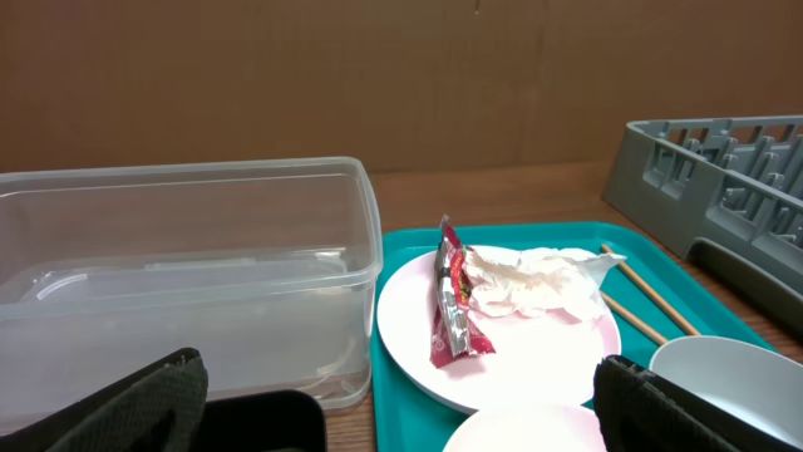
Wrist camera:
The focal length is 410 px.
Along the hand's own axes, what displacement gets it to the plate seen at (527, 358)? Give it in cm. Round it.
Move 9 cm to the right, 15 cm down and 16 cm forward.
